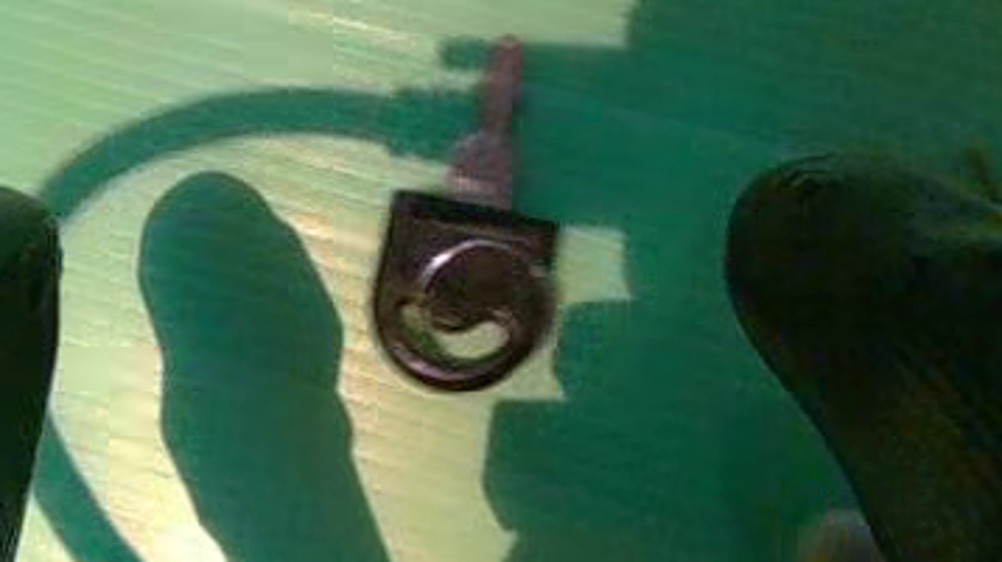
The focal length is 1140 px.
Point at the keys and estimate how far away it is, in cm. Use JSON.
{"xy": [466, 267], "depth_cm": 12.4}
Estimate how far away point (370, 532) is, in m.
0.12
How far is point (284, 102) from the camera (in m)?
0.13
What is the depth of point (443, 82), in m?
0.13
